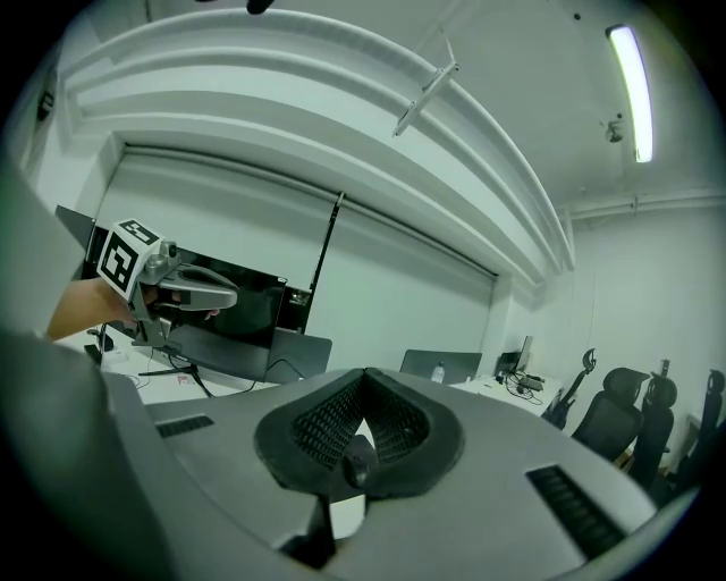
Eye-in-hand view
Query: When you look at this picture and think about how far things are from the camera, which would you say is nearer, the spot at pixel (x=301, y=200) or the spot at pixel (x=489, y=297)?
A) the spot at pixel (x=489, y=297)
B) the spot at pixel (x=301, y=200)
Result: B)
Query: I'd like the distance from the camera to the spot at pixel (x=430, y=210).
A) 1.695 m
B) 2.852 m
C) 1.007 m
Result: C)
Query: How far off is the spot at pixel (x=430, y=210) from the spot at pixel (x=470, y=195)?
A) 0.335 m
B) 0.154 m
C) 0.731 m
Result: A)
Query: From where this photo was taken, how far away is the spot at pixel (x=388, y=196)?
A) 0.914 m
B) 3.156 m
C) 1.699 m
Result: A)
Query: Along the viewing direction, how far away is the spot at pixel (x=470, y=195)?
A) 0.991 m
B) 1.551 m
C) 2.426 m
Result: A)
Query: How far does the camera sit from the spot at pixel (x=381, y=218)?
A) 0.584 m
B) 0.313 m
C) 1.090 m
Result: C)
